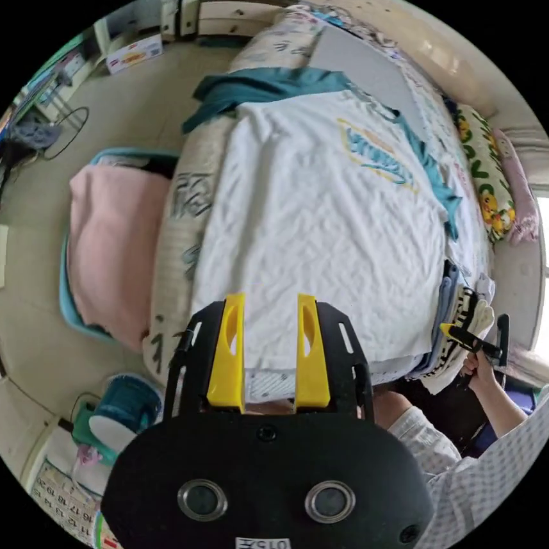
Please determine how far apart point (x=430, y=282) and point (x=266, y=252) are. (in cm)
56.0 cm
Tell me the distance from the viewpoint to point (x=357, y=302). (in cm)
36.6 cm
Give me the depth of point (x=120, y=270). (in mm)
368 mm
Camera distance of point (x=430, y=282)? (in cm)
46.8 cm
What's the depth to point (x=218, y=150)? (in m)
0.297 m
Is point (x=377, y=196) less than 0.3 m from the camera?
nope
